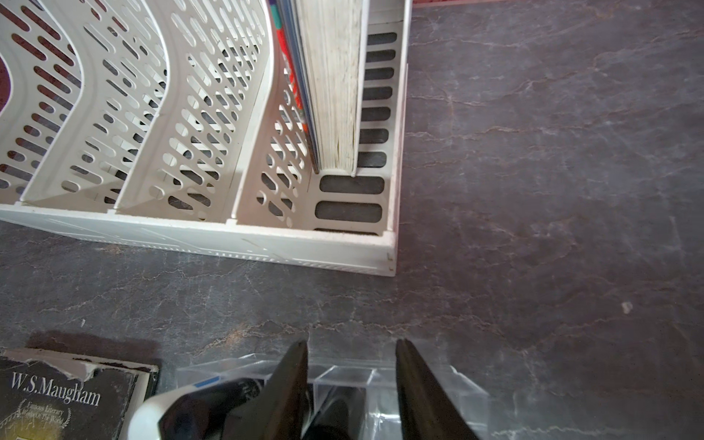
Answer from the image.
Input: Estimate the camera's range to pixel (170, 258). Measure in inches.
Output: 9.1 inches
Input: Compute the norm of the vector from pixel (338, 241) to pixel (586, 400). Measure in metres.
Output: 0.175 metres
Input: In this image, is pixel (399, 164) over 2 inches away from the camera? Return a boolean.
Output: true
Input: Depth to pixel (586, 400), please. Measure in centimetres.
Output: 14.6 centimetres
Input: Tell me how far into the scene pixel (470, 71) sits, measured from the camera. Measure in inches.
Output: 9.3 inches
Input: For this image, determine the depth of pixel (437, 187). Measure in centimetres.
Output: 20.6 centimetres
